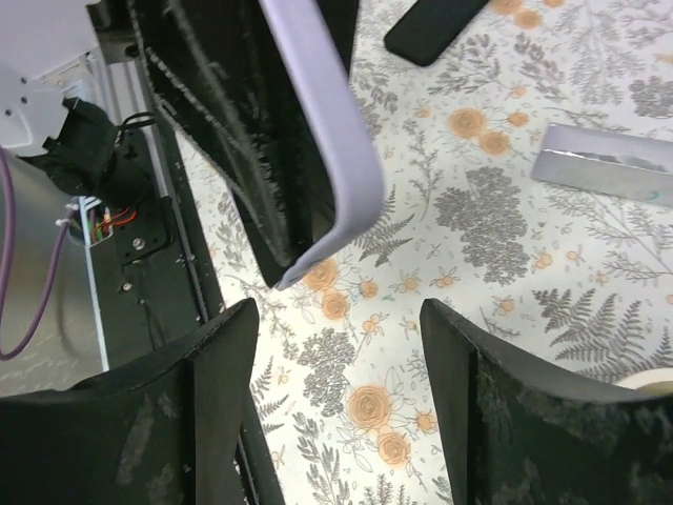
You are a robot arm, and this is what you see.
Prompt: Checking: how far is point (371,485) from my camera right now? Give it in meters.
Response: 0.371 meters

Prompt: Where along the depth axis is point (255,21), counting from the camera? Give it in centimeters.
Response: 10.0 centimeters

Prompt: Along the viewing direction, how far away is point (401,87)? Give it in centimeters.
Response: 50.4 centimeters

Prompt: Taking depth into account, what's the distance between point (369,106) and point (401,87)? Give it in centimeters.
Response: 4.5 centimeters

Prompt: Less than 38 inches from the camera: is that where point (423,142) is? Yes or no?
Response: yes

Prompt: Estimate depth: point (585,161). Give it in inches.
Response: 14.9 inches

